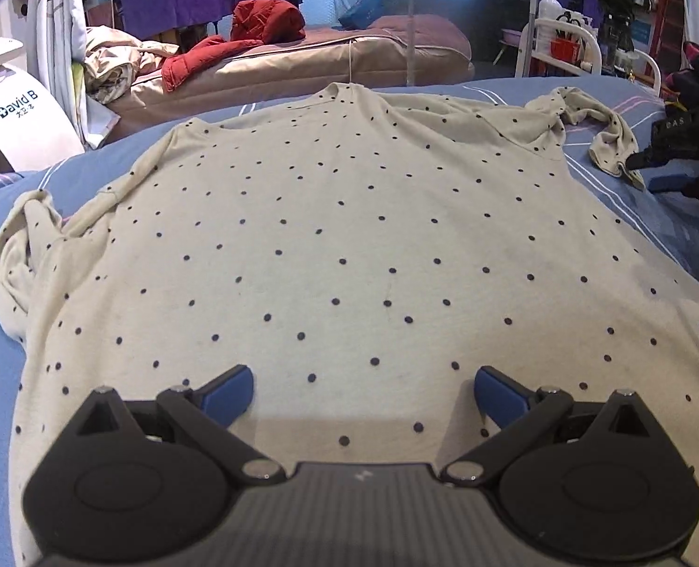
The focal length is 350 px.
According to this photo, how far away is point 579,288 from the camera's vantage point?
0.158 metres

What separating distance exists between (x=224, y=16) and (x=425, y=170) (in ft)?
6.281

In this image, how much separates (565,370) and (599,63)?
100.5 cm

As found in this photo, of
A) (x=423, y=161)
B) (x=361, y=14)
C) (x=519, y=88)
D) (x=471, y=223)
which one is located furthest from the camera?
(x=361, y=14)

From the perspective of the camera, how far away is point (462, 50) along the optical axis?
98.2 centimetres

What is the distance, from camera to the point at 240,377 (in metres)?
0.123

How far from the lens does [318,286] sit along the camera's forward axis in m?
0.176

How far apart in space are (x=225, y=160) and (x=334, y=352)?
20.5cm

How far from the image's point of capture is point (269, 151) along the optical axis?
273mm

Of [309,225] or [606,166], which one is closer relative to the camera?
[309,225]

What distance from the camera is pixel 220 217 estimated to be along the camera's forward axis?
21.7 cm

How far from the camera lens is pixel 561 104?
0.312 m

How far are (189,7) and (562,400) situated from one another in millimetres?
2137

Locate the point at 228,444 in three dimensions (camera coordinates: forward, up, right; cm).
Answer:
(6.8, -3.5, -2.6)

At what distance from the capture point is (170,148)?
295 millimetres

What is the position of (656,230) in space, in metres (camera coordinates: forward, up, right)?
(0.194, 0.042, 0.239)

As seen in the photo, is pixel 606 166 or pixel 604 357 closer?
pixel 604 357

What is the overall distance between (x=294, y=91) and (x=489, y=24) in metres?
3.314

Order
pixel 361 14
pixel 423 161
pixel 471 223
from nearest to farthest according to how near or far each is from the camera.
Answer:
pixel 471 223
pixel 423 161
pixel 361 14

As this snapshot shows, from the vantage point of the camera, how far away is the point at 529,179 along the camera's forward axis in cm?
22.7

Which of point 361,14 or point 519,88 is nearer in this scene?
point 519,88

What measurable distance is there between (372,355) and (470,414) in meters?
0.048

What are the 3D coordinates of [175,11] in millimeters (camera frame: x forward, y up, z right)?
(1273, 1452, -946)
